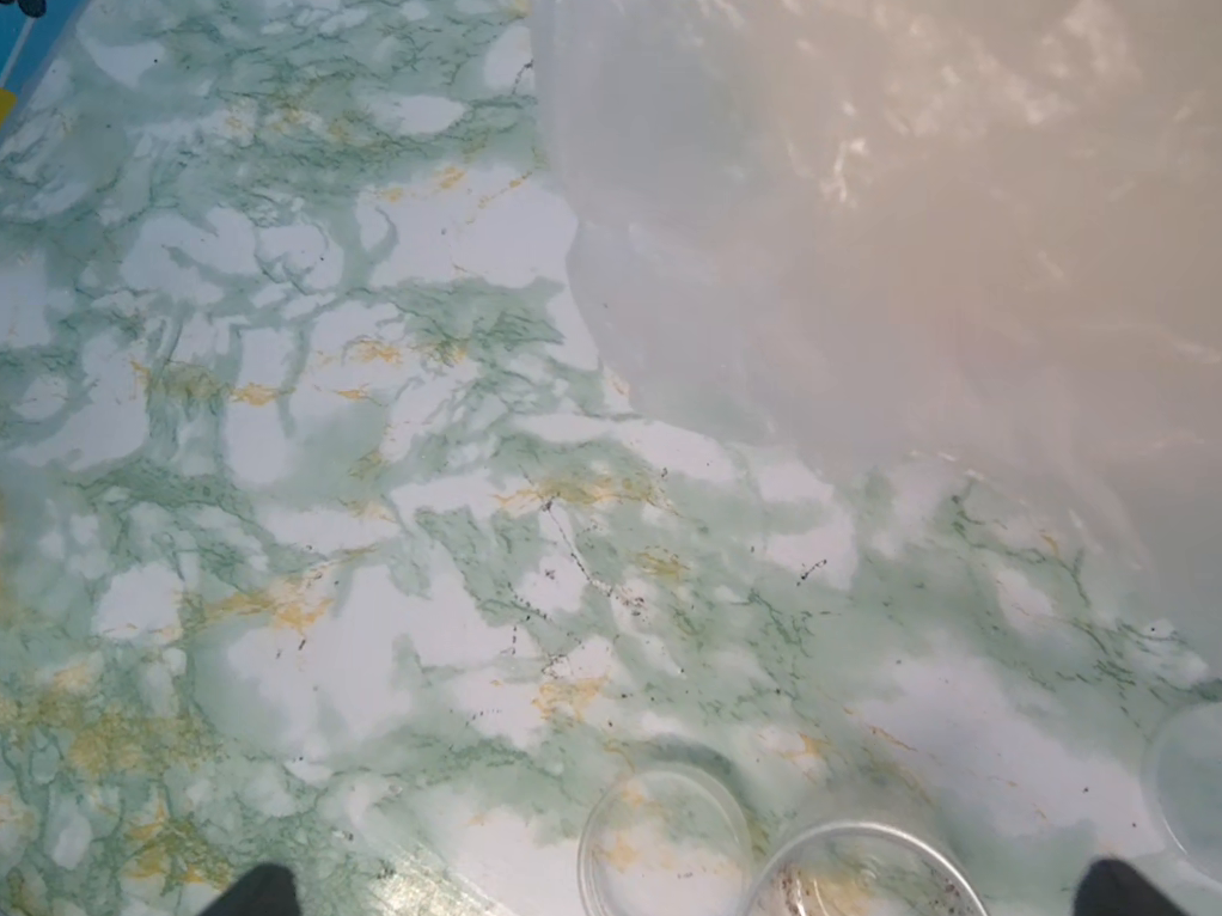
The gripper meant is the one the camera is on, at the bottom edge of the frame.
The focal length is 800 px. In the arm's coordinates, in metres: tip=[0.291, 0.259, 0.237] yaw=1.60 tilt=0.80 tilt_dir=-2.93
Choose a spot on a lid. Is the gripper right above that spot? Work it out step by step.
Lid: at (664, 838)
Spot straight below the gripper: (780, 794)
Error right in the picture ≈ -0.045 m
Error up in the picture ≈ -0.016 m
Picture right, in the arm's axes = (cos(yaw), sin(yaw)) = (cos(1.60), sin(1.60)) = (-0.029, 1.000)
Picture up, in the arm's axes = (-sin(yaw), cos(yaw)) = (-1.000, -0.029)
Move = error right × picture right + error up × picture up = -0.045 × (-0.029, 1.000) + (-0.016) × (-1.000, -0.029) = (0.017, -0.045) m
Target = tip + move = (0.291, 0.259) + (0.017, -0.045) = (0.308, 0.214) m
Distance to move = √(0.017² + (-0.045)²) = 0.048 m
Lined up (within 0.02 m)? 0.048 ≥ 0.02, so no
